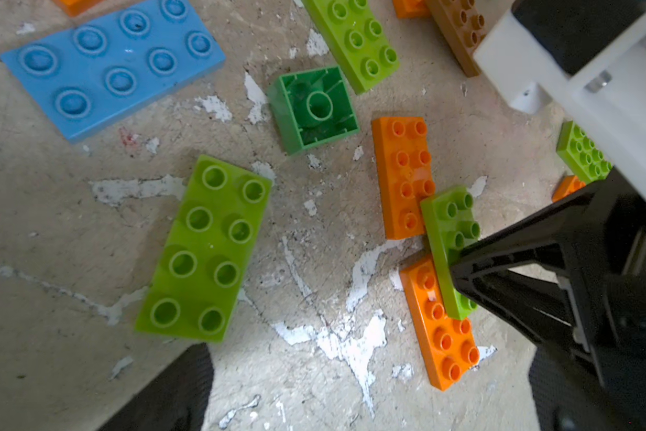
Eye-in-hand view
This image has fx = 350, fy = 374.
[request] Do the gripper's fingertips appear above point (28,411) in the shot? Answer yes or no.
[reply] Yes.
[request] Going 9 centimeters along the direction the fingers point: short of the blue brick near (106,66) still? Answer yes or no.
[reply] No.
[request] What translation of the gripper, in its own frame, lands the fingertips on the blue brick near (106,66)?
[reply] 98 millimeters left, 60 millimeters up, 68 millimeters forward.
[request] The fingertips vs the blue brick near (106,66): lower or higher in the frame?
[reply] Lower.
